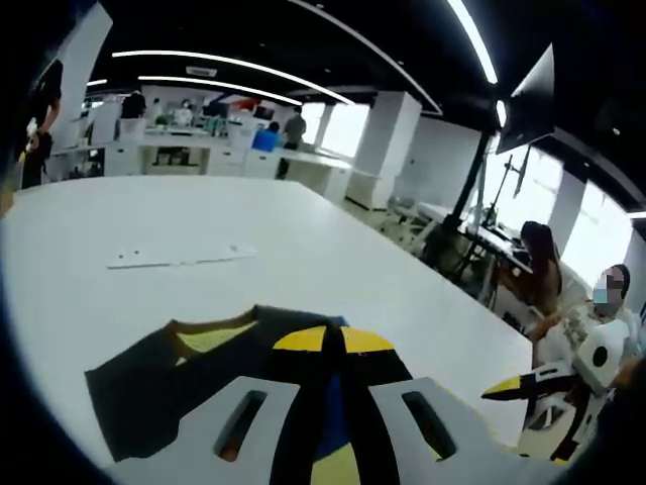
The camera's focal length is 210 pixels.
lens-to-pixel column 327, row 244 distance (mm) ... 522
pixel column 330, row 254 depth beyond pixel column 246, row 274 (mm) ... 146
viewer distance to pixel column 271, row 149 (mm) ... 2231
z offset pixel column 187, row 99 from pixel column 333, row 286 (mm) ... 3527
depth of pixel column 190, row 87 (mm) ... 3746
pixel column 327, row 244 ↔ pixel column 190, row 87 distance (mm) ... 6505
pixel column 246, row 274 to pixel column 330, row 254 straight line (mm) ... 203
